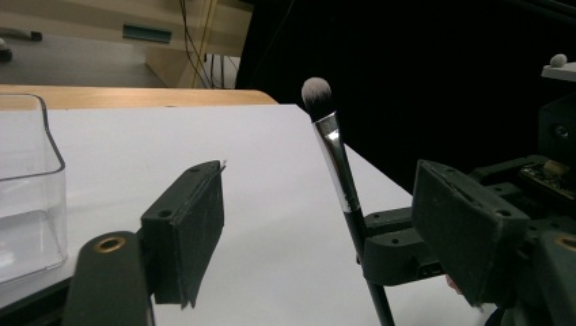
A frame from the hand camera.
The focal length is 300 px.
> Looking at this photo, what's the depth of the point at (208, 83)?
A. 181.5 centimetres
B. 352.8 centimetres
A.
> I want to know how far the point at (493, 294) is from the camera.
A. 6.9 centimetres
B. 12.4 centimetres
A.
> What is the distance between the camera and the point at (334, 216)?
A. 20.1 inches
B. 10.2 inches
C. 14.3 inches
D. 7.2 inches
C.
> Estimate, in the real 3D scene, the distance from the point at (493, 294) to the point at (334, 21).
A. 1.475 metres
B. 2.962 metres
A.
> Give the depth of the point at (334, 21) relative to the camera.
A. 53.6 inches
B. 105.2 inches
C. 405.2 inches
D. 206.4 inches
A.
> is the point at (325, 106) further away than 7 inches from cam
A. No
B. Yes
A.
